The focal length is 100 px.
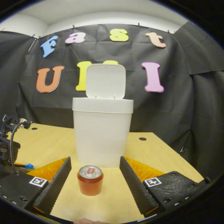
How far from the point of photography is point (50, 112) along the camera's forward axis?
77.1 cm

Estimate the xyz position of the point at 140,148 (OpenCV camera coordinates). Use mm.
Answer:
(174, 239, 538)

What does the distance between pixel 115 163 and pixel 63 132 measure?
0.49 metres

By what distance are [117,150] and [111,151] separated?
0.02m

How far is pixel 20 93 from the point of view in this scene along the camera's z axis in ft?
2.29

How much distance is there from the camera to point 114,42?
0.74 metres

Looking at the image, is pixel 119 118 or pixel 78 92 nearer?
pixel 119 118

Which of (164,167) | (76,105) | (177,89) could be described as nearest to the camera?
(76,105)

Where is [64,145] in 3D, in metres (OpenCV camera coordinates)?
(-0.260, 0.213, 0.479)

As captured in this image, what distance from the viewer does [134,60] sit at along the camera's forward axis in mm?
741

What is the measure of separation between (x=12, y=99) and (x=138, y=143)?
125.4 cm

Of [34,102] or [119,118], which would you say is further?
[34,102]

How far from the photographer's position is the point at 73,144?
50.7 cm

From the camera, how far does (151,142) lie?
605mm

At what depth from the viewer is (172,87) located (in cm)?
72.2

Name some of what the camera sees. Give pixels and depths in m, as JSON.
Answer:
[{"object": "garbage bin", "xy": [102, 130], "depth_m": 0.314}, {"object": "pop can", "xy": [90, 180], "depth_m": 0.169}]

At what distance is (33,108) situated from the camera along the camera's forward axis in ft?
2.47

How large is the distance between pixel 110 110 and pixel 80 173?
0.706 ft
